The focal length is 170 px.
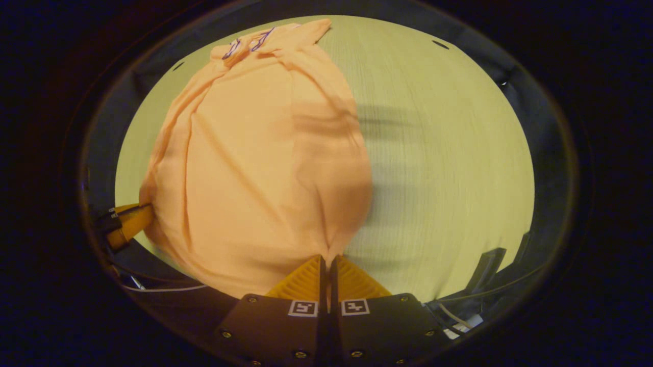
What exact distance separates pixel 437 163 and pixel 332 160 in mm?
103

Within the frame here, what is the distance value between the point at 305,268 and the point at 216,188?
0.121 metres

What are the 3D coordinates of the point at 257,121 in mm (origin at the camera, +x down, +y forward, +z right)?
(-74, 138, -69)

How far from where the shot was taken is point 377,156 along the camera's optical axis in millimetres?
135

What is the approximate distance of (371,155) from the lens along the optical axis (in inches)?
5.35

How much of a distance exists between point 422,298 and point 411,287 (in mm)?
32

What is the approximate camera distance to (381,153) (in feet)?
0.445

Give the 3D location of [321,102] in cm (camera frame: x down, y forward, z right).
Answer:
(-9.2, 13.5, -0.6)

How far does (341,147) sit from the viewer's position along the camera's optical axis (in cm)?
13.5

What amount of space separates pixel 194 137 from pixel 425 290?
337mm

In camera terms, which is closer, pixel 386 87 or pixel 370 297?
pixel 370 297

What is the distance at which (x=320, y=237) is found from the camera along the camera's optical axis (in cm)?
13.2

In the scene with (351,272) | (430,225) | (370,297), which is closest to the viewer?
(370,297)

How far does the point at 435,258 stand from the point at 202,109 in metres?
0.338

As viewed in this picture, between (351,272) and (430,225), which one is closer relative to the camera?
(351,272)

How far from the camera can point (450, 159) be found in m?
0.130

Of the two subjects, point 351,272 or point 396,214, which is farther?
point 396,214

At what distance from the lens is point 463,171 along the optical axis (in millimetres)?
128

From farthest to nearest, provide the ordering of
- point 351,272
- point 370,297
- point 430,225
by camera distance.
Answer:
1. point 430,225
2. point 351,272
3. point 370,297

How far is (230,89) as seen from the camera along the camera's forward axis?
0.475ft

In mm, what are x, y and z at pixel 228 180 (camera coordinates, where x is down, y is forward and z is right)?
(-8, 137, -96)

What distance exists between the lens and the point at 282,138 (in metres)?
0.136

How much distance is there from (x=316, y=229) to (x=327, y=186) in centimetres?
4.1
